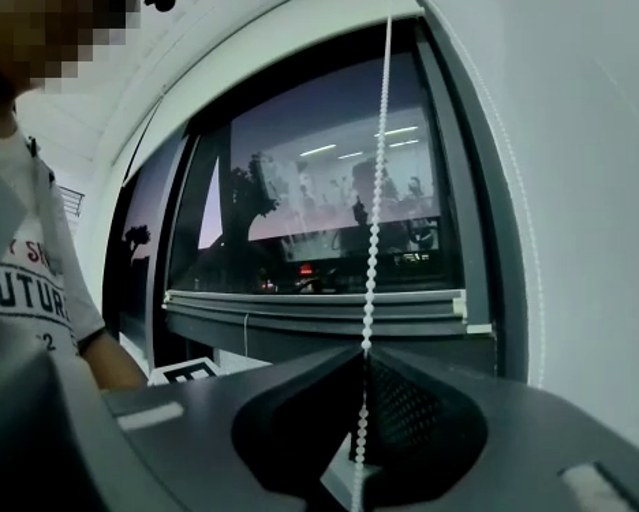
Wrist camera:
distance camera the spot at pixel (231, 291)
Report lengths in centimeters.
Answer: 46.4 cm
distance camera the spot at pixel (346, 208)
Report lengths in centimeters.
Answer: 36.4 cm
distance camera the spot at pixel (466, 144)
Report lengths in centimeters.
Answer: 24.2 cm
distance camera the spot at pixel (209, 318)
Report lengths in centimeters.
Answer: 46.8 cm
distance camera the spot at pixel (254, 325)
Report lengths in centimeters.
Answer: 39.2 cm
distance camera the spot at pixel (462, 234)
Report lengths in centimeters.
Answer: 23.1 cm
